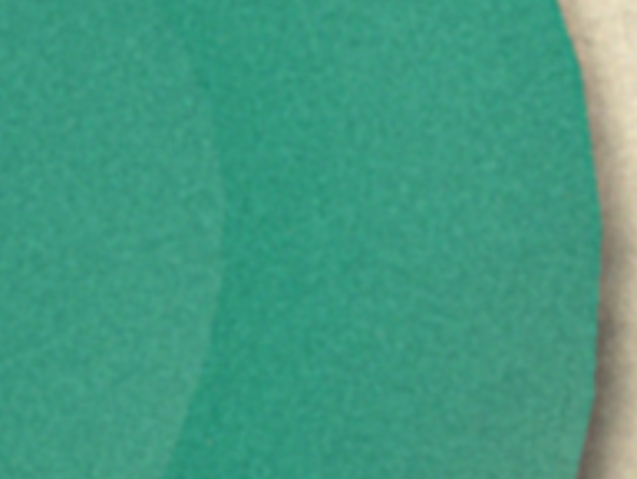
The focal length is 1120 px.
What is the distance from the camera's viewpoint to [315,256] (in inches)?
6.14

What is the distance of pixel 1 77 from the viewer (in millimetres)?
189

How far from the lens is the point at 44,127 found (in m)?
0.183

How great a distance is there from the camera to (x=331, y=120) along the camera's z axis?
16.1 cm

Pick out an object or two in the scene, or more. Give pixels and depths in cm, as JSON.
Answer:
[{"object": "plate", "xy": [8, 216], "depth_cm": 17.9}]

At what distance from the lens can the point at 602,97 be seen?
0.526ft

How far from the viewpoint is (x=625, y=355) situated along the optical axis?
147 millimetres

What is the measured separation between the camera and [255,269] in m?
0.161
